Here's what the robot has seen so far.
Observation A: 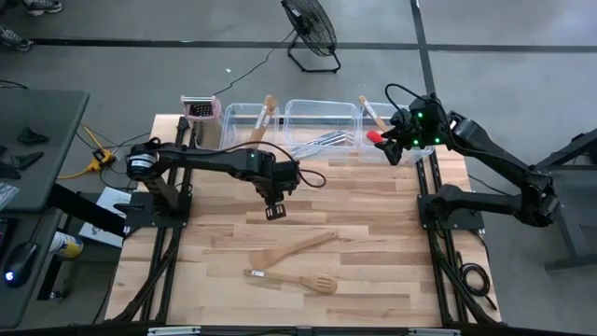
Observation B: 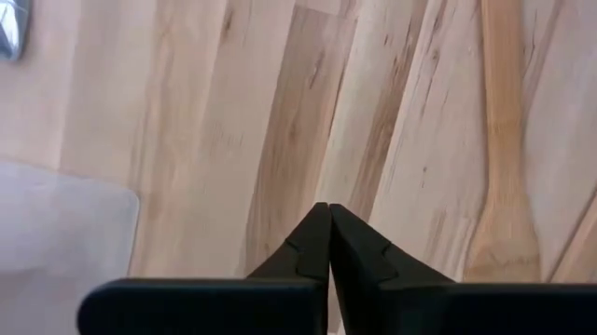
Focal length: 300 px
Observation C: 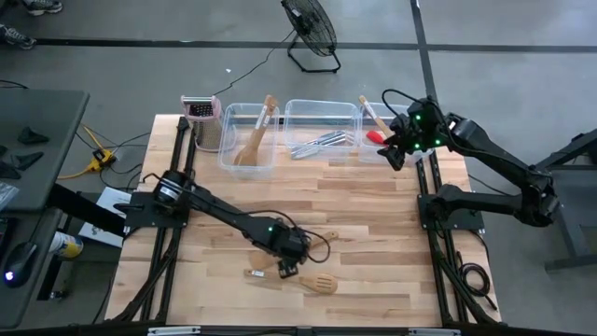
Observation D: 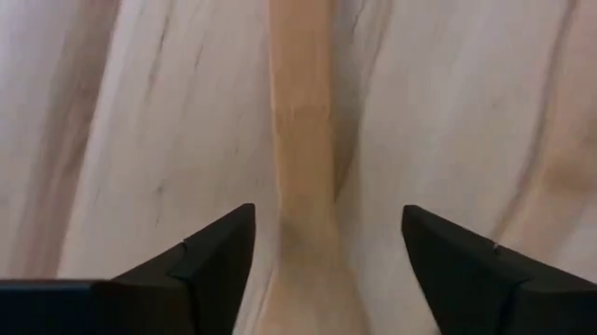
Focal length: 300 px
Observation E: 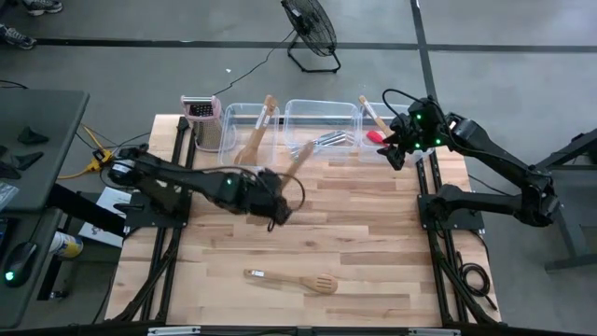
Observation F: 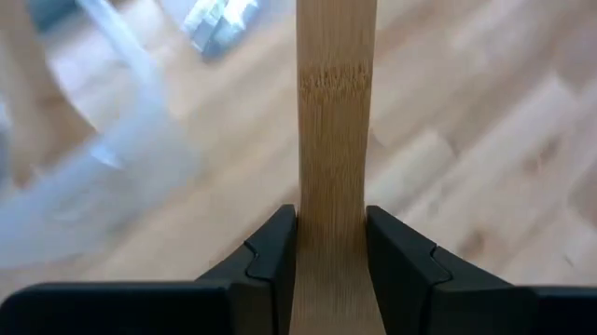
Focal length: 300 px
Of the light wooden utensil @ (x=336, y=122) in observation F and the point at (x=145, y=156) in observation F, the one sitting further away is the point at (x=145, y=156) in observation F.
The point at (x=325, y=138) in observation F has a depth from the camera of 8.9 cm.
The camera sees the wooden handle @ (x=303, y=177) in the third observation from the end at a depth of 12.1 cm.
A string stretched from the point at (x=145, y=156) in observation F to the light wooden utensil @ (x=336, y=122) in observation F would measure 27.4 cm.
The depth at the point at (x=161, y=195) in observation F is 29.6 cm.
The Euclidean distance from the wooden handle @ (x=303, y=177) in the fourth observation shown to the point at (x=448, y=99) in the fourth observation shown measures 6.8 cm.
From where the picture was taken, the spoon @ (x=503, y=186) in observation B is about 22.9 cm away.
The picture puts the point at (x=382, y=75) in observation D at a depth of 12.1 cm.
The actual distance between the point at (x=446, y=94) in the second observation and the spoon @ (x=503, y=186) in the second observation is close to 8.5 cm.
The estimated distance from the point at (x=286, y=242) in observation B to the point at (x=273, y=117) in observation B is 14.8 cm.
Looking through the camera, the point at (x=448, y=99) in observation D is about 12.4 cm away.
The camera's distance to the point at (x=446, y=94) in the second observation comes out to 21.7 cm.
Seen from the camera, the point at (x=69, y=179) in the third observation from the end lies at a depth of 11.8 cm.
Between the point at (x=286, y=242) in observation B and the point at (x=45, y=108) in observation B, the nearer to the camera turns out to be the point at (x=286, y=242) in observation B.
